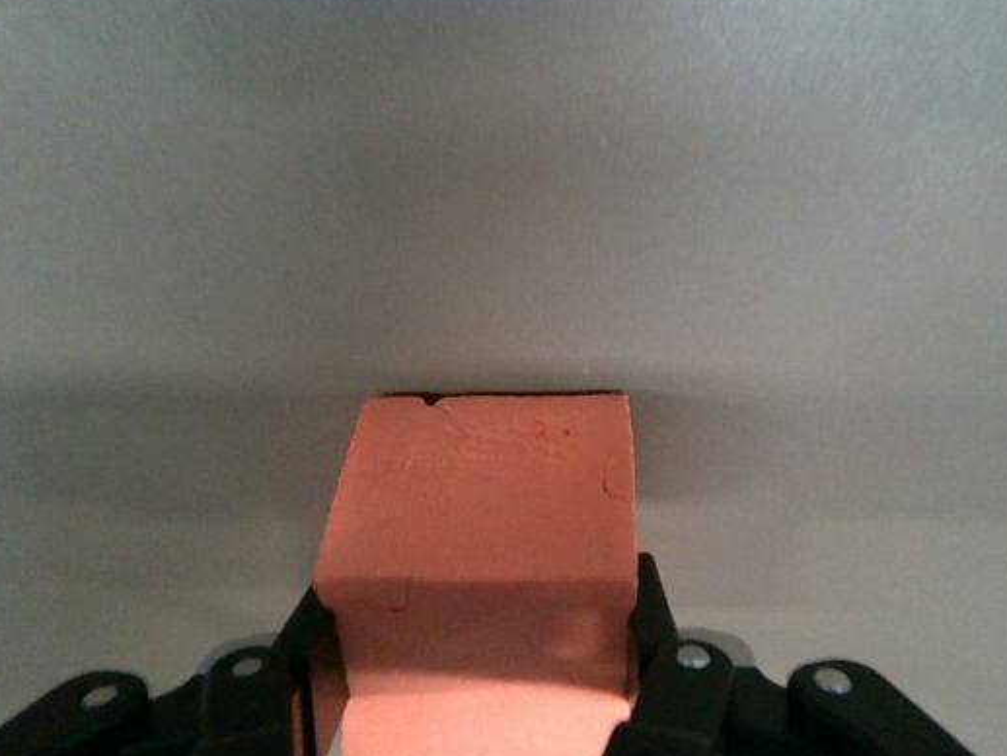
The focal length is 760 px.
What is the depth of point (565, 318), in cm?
16.9
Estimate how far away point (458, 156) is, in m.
0.15
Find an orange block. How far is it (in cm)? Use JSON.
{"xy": [478, 566], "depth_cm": 13.3}
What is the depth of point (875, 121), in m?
0.15
